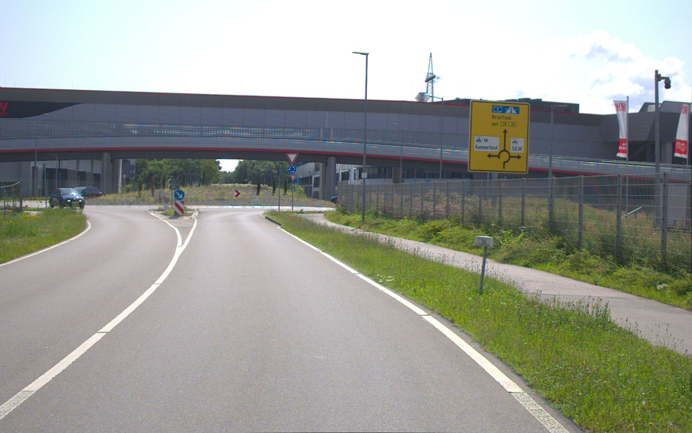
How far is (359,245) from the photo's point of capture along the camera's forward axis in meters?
31.2

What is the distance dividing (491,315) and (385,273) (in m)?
7.90

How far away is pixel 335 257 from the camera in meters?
28.5

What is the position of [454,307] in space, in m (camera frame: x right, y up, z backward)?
(1.39, -1.18, -15.47)

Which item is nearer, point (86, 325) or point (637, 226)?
point (86, 325)

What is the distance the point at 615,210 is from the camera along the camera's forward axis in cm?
2568

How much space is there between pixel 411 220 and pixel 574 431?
133 ft

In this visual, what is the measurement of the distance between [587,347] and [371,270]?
467 inches

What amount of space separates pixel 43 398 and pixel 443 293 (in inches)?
339

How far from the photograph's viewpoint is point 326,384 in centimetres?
992

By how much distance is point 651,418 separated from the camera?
26.0 ft

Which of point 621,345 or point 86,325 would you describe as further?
point 86,325

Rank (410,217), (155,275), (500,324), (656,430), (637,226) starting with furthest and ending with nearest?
1. (410,217)
2. (637,226)
3. (155,275)
4. (500,324)
5. (656,430)

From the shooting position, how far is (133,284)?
66.6 feet

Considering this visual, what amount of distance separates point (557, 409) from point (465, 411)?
66 centimetres

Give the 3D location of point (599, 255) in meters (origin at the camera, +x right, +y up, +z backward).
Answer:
(5.23, -0.87, -25.27)

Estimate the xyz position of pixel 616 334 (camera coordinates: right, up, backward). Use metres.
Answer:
(2.91, -1.30, -13.17)

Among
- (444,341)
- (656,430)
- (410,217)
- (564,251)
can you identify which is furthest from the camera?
(410,217)

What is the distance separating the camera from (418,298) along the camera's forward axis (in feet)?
57.4

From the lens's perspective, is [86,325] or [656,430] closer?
[656,430]

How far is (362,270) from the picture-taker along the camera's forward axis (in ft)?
77.7

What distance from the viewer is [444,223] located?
40073mm

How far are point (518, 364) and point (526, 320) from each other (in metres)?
3.00
